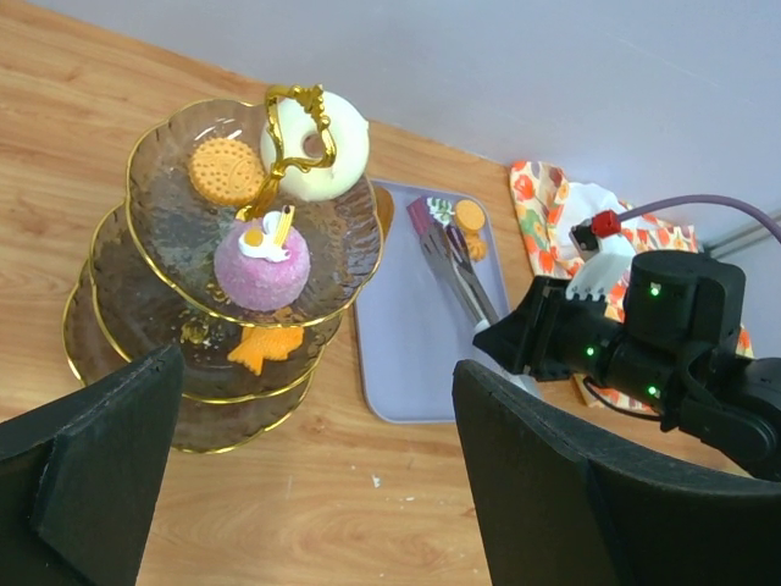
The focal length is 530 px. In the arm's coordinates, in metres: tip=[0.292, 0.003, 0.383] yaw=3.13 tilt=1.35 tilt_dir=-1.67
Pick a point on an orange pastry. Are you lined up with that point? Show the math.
Orange pastry: pixel (269, 342)
Going straight down, the gripper lands at: (170, 494)
Gap right in the picture ≈ 0.047 m
Gap up in the picture ≈ 0.102 m
Picture right, in the arm's axes = (cos(yaw), sin(yaw)) = (cos(3.13), sin(3.13)) = (-1.000, 0.012)
Picture up, in the arm's axes = (-sin(yaw), cos(yaw)) = (-0.012, -1.000)
Move = gap right × picture right + gap up × picture up = 0.047 × (-1.000, 0.012) + 0.102 × (-0.012, -1.000) = (-0.048, -0.101) m
Goal = tip + move = (0.292, 0.003) + (-0.048, -0.101) = (0.244, -0.098) m
Length of the move = √((-0.048)² + (-0.101)²) = 0.112 m
Lined up (within 0.02 m)? 0.112 ≥ 0.02, so no
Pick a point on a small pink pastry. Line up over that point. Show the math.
Small pink pastry: pixel (261, 269)
Going straight down, the gripper lands at: (170, 494)
Gap right in the picture ≈ 0.009 m
Gap up in the picture ≈ 0.093 m
Picture right, in the arm's axes = (cos(yaw), sin(yaw)) = (cos(3.13), sin(3.13)) = (-1.000, 0.012)
Picture up, in the arm's axes = (-sin(yaw), cos(yaw)) = (-0.012, -1.000)
Move = gap right × picture right + gap up × picture up = 0.009 × (-1.000, 0.012) + 0.093 × (-0.012, -1.000) = (-0.010, -0.093) m
Goal = tip + move = (0.292, 0.003) + (-0.010, -0.093) = (0.282, -0.090) m
Length of the move = √((-0.010)² + (-0.093)²) = 0.094 m
Lined up before moving (within 0.02 m)? 0.094 ≥ 0.02, so no
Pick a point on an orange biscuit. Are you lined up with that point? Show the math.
Orange biscuit: pixel (225, 167)
Going straight down, the gripper lands at: (170, 494)
Gap right in the picture ≈ -0.016 m (measured parallel to the ground, though from here the point appears right of the landing spot)
Gap up in the picture ≈ 0.169 m
Picture right, in the arm's axes = (cos(yaw), sin(yaw)) = (cos(3.13), sin(3.13)) = (-1.000, 0.012)
Picture up, in the arm's axes = (-sin(yaw), cos(yaw)) = (-0.012, -1.000)
Move = gap right × picture right + gap up × picture up = -0.016 × (-1.000, 0.012) + 0.169 × (-0.012, -1.000) = (0.014, -0.169) m
Goal = tip + move = (0.292, 0.003) + (0.014, -0.169) = (0.306, -0.166) m
Length of the move = √(0.014² + (-0.169)²) = 0.170 m
Lined up (within 0.02 m)? 0.170 ≥ 0.02, so no
